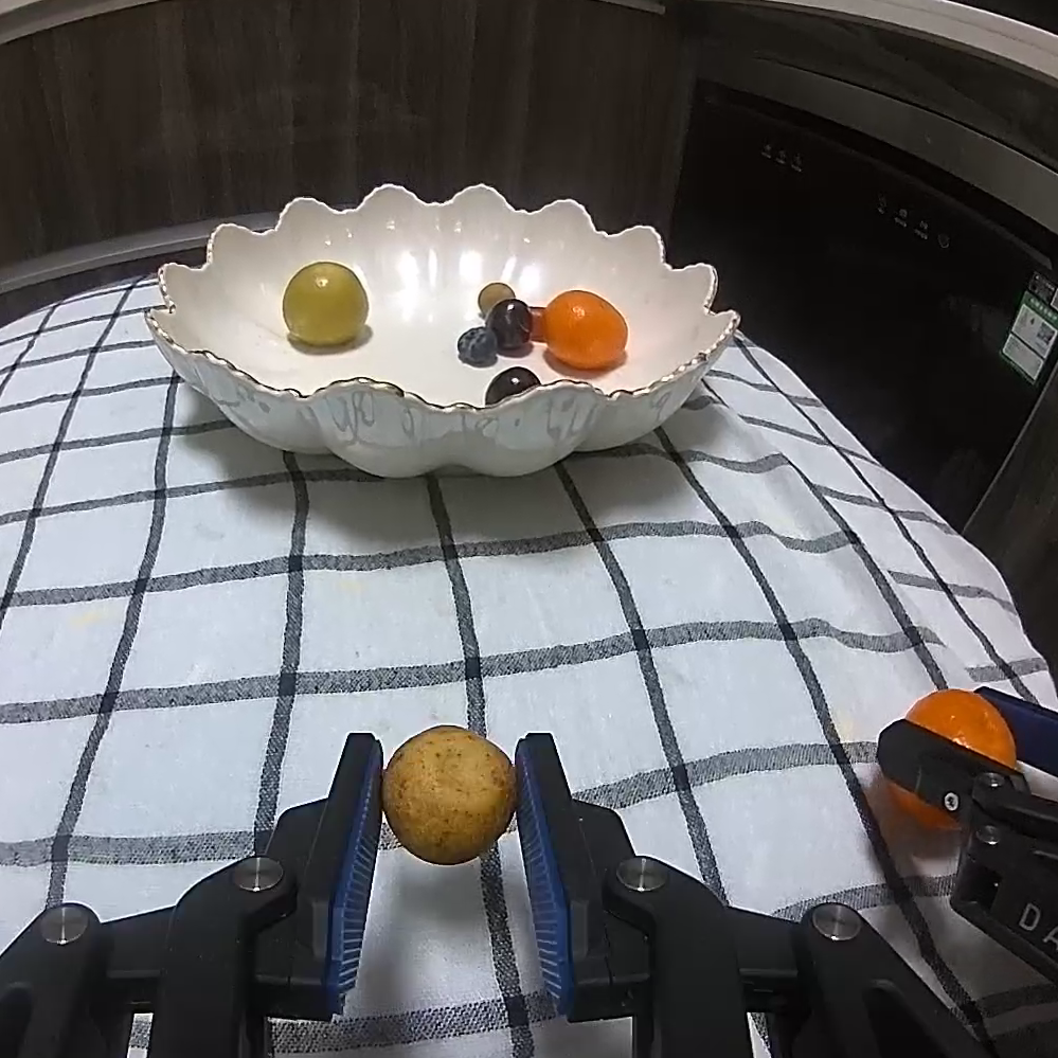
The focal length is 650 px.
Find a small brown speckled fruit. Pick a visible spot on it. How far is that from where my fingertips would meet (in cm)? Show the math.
Where the fingertips would meet: pixel (448, 759), depth ≈ 13.1 cm
Small brown speckled fruit: pixel (446, 776), depth ≈ 10.7 cm
Ahead = object depth - fingertip depth = 10.7 - 13.1 = -2.4 cm
Right of the fingertips ≈ 0.0 cm
Down from the fingertips ≈ -0.3 cm
Straight-line distance = √(ahead² + right² + down²) = √((-2.4)² + 0.0² + (-0.3)²) = 2.4 cm
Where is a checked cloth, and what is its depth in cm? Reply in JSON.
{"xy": [82, 628], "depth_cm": 21.3}
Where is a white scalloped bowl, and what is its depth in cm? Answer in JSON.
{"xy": [393, 404], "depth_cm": 20.0}
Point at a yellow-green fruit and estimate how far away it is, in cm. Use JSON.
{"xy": [323, 299], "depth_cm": 31.5}
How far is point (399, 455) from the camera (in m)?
0.23
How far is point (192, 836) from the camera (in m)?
0.17
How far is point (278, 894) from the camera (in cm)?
7.1
